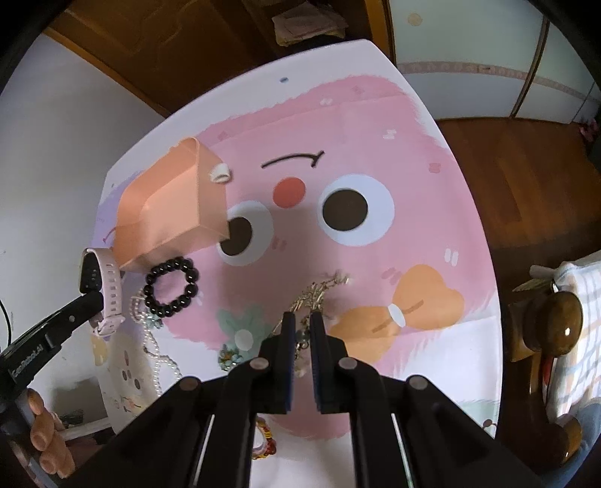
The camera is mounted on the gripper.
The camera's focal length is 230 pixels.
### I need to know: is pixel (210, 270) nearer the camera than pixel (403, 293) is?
No.

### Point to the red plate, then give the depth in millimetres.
Not in frame.

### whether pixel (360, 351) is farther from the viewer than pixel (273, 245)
No.

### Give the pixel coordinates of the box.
(169, 218)

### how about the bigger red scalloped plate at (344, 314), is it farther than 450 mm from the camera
Not in the image.

